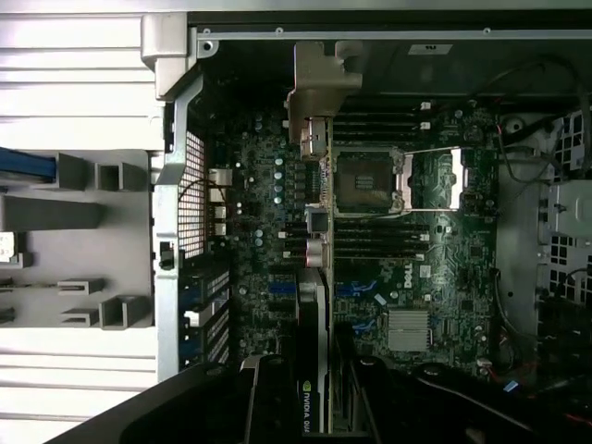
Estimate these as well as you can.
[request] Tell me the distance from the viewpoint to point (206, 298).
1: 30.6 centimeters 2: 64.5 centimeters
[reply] 1
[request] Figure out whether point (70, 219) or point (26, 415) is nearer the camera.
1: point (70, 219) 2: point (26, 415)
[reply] 1
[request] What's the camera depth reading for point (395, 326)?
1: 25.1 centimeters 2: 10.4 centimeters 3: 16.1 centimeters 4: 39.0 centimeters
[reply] 4
